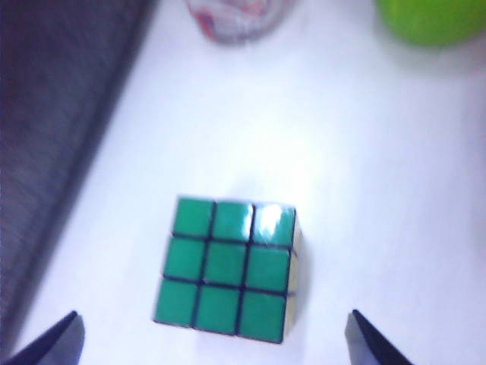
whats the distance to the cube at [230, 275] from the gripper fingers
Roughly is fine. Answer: About 5 centimeters
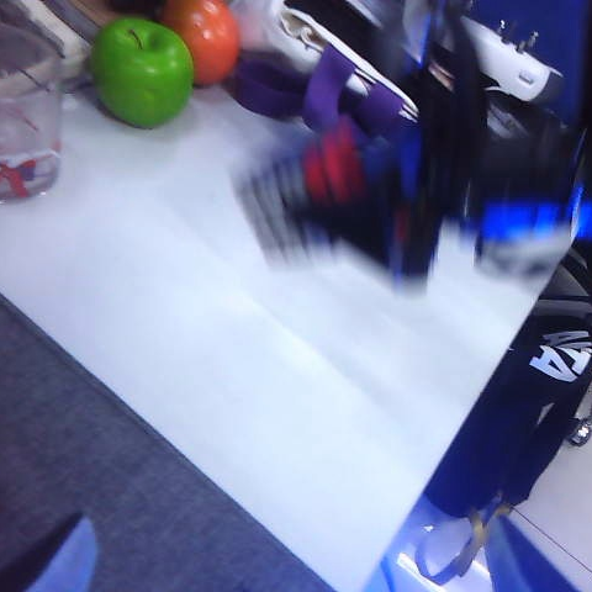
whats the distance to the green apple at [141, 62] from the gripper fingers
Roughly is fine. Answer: About 43 centimeters
